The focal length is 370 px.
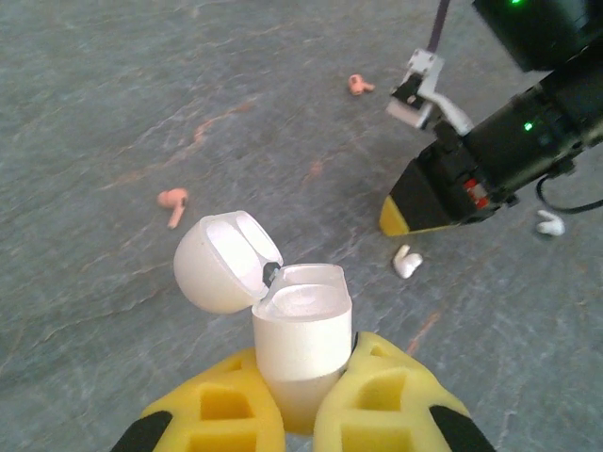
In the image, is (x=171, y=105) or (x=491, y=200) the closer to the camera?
(x=491, y=200)

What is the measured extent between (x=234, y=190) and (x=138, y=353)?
147 mm

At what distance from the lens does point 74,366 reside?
0.222m

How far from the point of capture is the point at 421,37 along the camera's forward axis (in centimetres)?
54.6

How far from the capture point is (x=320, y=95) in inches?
16.33

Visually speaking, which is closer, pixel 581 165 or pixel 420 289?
pixel 420 289

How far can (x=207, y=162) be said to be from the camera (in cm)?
32.7

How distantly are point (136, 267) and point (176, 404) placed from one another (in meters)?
0.219

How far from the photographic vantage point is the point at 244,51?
1.395 ft

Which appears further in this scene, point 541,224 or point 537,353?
point 541,224

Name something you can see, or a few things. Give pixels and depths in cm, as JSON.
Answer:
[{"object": "white charging case", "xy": [301, 325], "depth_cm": 7.0}]

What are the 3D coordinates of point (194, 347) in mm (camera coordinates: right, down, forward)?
(-68, 80, 244)

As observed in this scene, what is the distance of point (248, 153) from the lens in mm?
344

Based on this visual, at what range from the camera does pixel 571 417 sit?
0.282 metres

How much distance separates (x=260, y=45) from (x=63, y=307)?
13.82 inches

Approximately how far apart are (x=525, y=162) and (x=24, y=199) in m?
0.354

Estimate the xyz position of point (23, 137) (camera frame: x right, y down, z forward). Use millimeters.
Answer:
(-221, -72, 296)

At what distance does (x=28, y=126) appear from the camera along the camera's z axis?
30.2 centimetres
